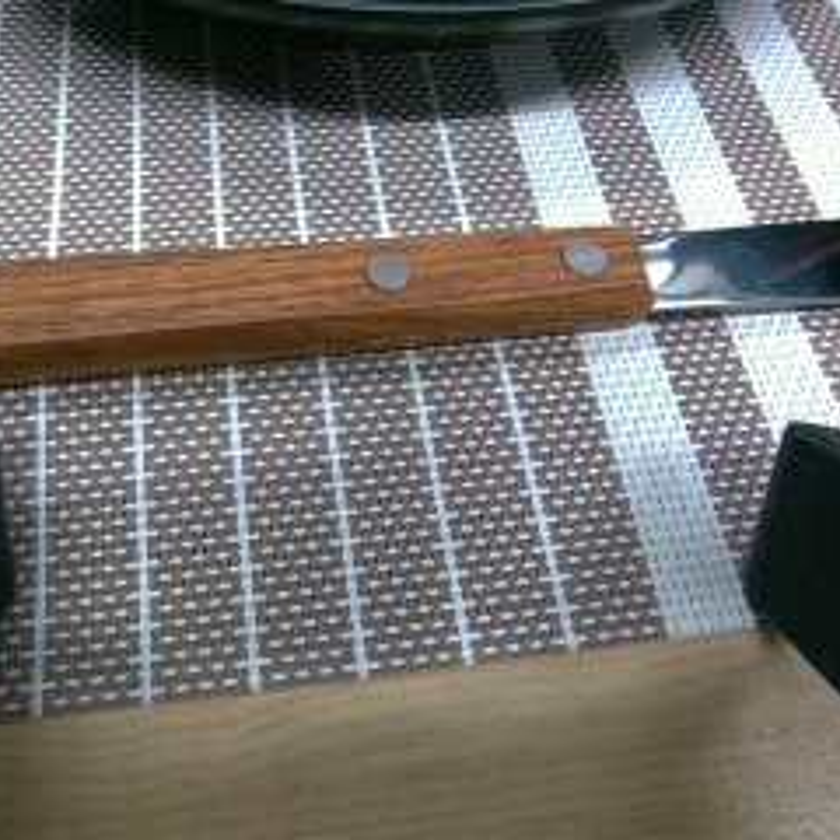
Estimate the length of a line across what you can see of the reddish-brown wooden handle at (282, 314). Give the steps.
Physical span ≈ 1.4 cm
Edges: (278, 245), (285, 353)
Span in pixels = √((285 − 278)² + (353 − 245)²) = 108 px
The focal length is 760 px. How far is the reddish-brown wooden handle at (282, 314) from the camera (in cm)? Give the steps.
Distance from the camera = focal length × physical span ÷ span in pixels = 760 × 1.4 ÷ 108 = 9.9 cm
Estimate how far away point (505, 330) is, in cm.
10.4
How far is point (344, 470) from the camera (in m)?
0.100
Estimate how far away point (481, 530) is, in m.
0.096
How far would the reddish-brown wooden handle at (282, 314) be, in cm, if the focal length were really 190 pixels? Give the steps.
Distance from the camera = focal length × physical span ÷ span in pixels = 190 × 1.4 ÷ 108 = 2.5 cm
